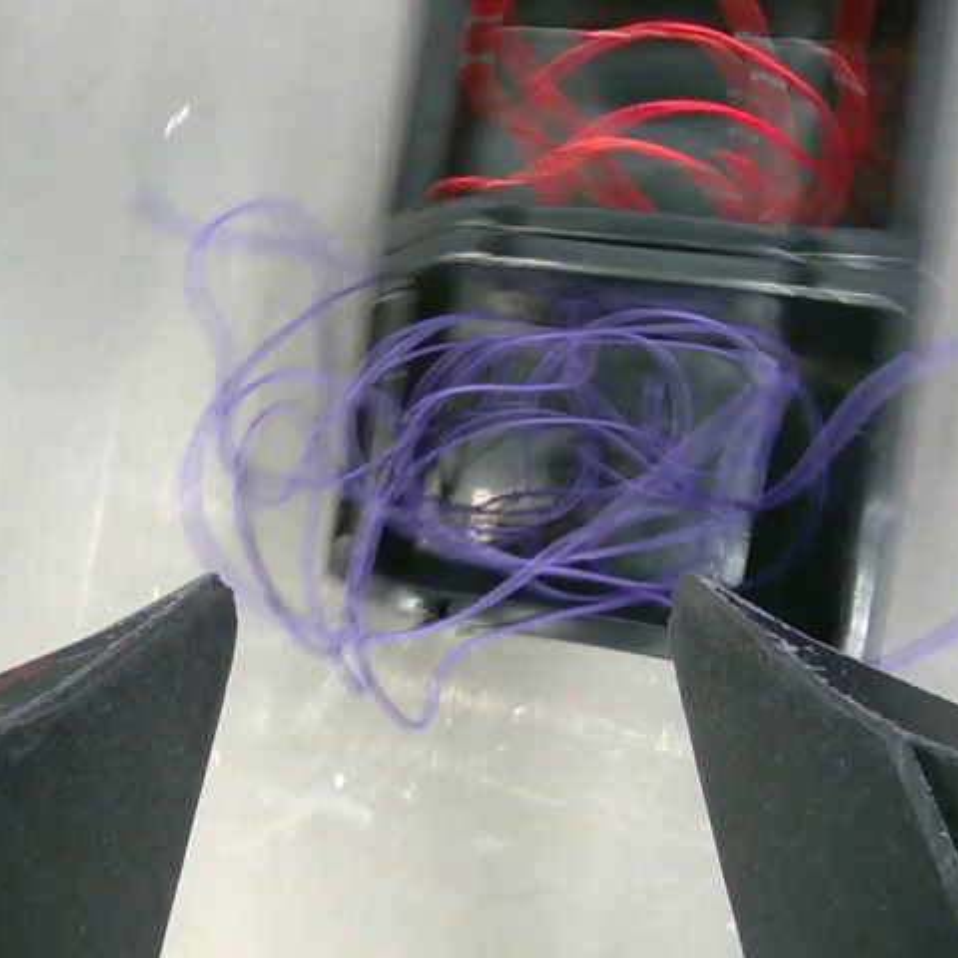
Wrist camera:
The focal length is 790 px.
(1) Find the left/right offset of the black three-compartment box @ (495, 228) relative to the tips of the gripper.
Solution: right by 1.2cm
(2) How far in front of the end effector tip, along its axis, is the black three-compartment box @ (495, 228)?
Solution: 13.4cm
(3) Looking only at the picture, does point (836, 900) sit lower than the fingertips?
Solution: yes
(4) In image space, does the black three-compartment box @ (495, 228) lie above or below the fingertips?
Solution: above
